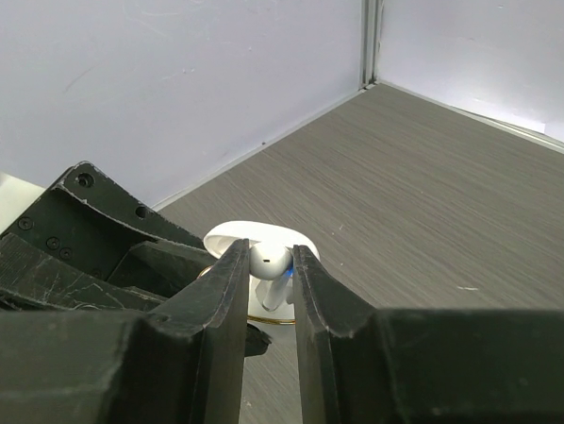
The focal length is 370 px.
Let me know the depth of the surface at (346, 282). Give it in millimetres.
484 millimeters
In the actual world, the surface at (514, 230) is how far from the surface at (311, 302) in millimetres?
527 millimeters
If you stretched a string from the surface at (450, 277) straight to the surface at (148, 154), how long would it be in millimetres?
512 millimeters
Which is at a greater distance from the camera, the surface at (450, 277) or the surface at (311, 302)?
the surface at (450, 277)
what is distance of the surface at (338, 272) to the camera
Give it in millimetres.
498 millimeters
